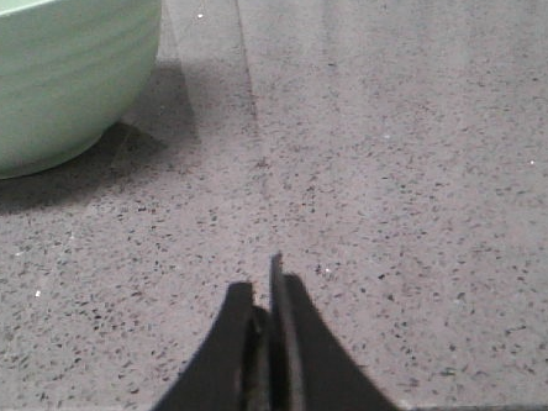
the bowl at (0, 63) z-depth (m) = 0.248
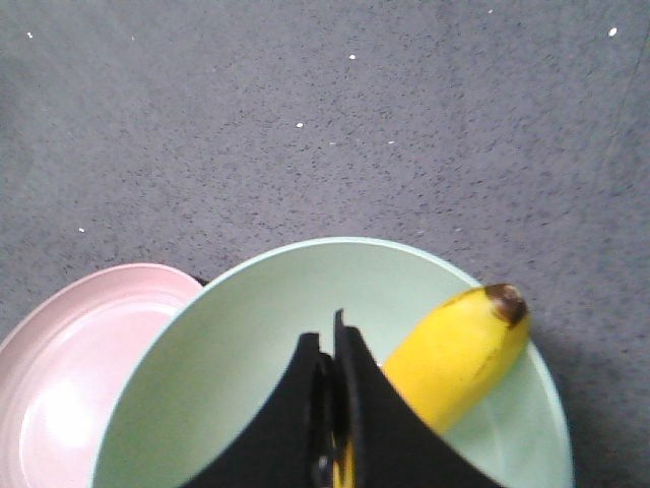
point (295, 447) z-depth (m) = 0.070
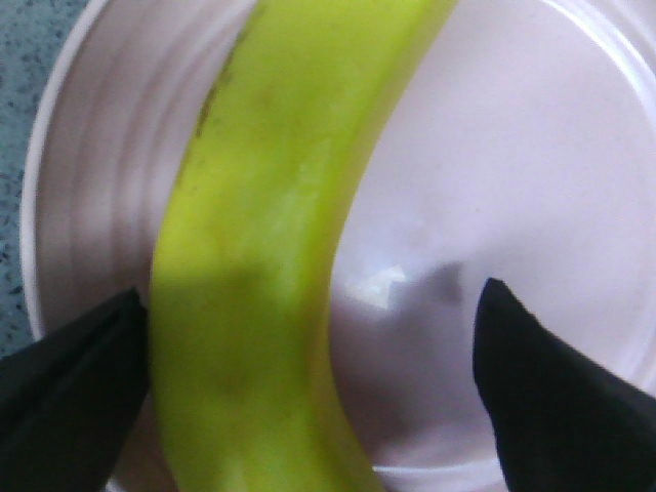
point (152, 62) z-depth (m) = 0.122
